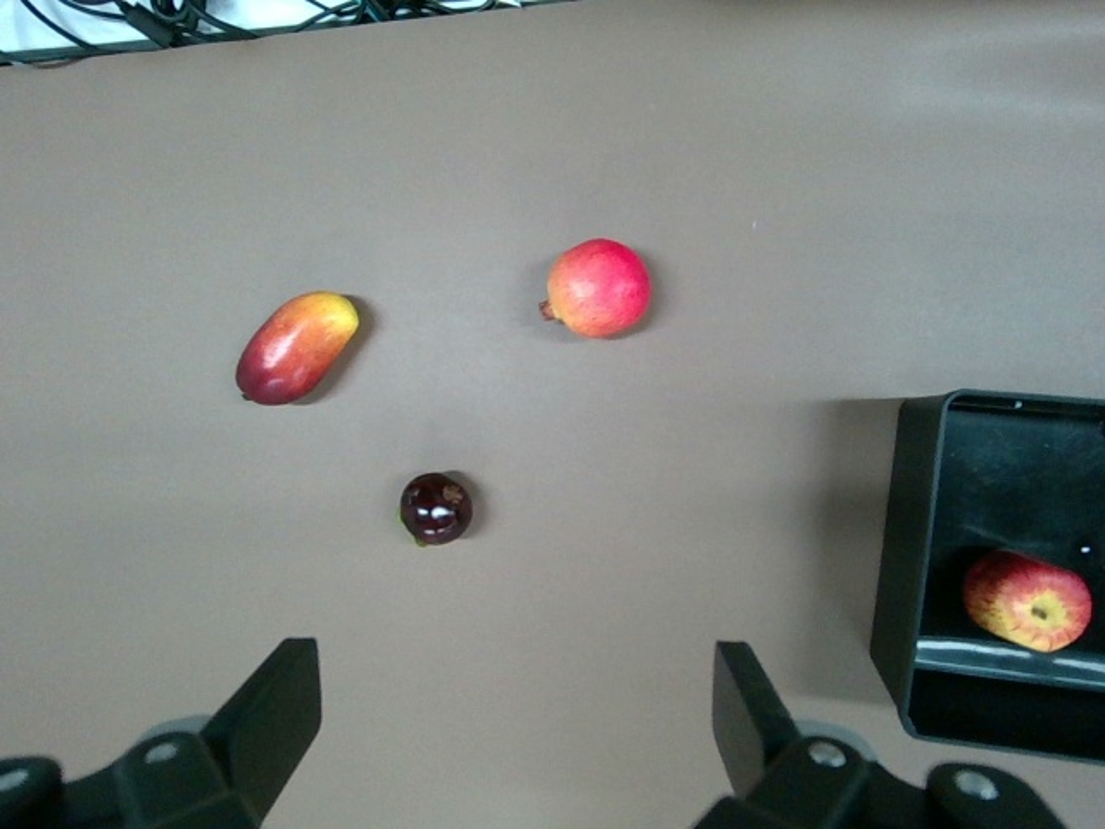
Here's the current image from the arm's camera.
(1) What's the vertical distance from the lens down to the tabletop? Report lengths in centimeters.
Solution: about 57.0 cm
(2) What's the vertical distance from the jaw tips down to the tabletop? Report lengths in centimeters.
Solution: about 41.4 cm
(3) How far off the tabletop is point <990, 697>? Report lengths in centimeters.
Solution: about 3.1 cm
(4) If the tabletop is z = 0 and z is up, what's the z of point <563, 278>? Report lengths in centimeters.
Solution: about 6.7 cm
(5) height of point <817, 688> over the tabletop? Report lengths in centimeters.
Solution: about 0.0 cm
